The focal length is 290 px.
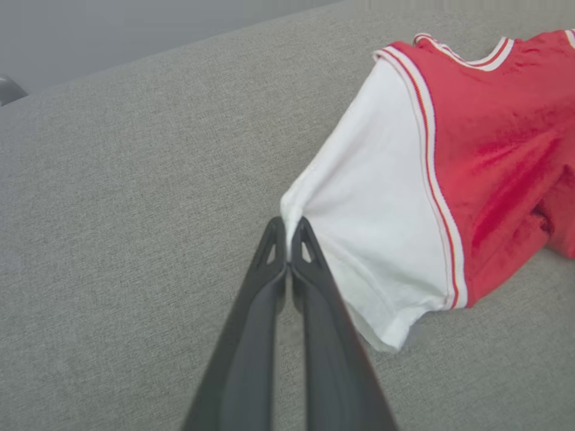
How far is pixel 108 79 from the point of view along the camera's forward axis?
27.4 centimetres

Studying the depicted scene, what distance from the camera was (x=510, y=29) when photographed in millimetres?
306

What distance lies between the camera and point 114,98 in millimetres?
259

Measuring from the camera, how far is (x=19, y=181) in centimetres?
22.4

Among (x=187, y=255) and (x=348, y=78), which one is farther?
(x=348, y=78)

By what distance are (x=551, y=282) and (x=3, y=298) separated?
380mm

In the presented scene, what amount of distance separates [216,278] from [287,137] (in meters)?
0.123

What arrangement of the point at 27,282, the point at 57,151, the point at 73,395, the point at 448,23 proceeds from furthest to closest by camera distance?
the point at 448,23 > the point at 57,151 > the point at 27,282 > the point at 73,395

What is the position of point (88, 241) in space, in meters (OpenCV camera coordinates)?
(-0.142, 0.019, 0.203)

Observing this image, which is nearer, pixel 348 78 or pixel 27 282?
pixel 27 282

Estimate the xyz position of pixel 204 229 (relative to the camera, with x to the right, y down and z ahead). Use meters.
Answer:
(-0.059, 0.010, 0.206)

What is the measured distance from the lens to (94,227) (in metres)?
0.207

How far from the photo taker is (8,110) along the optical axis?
0.263 metres

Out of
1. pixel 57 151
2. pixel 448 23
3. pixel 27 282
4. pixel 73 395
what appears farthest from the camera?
pixel 448 23

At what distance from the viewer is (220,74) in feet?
0.878

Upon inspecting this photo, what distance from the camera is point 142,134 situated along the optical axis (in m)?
0.238

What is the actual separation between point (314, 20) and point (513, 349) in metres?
0.336

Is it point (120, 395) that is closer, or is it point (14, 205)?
point (120, 395)

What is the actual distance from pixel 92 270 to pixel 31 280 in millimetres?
45

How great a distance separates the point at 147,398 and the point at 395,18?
398 mm

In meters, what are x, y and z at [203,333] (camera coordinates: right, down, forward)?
(-0.052, 0.074, 0.183)

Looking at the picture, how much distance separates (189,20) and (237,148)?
14.24 inches

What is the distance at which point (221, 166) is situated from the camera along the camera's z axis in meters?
0.225
